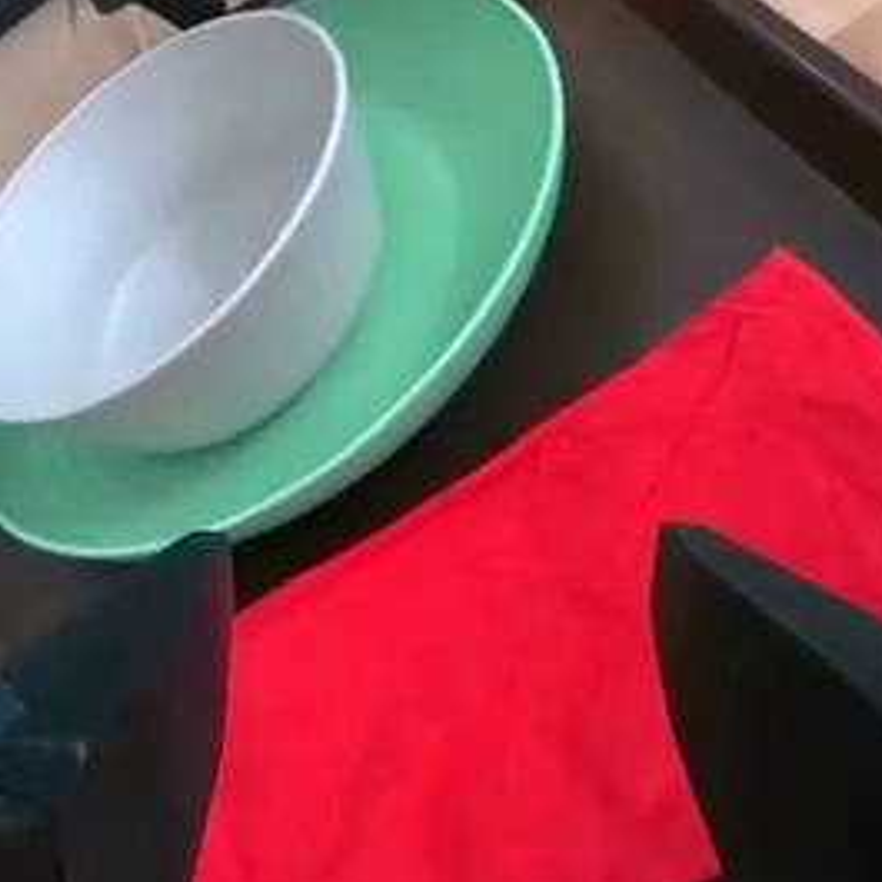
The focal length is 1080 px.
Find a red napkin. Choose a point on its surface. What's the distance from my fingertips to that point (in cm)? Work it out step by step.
Where the fingertips would meet: at (439, 568), depth ≈ 10.9 cm
Red napkin: at (454, 830), depth ≈ 24.8 cm
Forward = object depth - fingertip depth = 24.8 - 10.9 = 13.9 cm
Right of the fingertips ≈ 1.7 cm
Down from the fingertips ≈ 8.5 cm
Straight-line distance = sqrt(forward^2 + right^2 + down^2) = sqrt(13.9^2 + 1.7^2 + 8.5^2) = 16.4 cm
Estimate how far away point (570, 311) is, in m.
0.330
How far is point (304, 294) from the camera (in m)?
0.320
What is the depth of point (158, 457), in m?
0.377
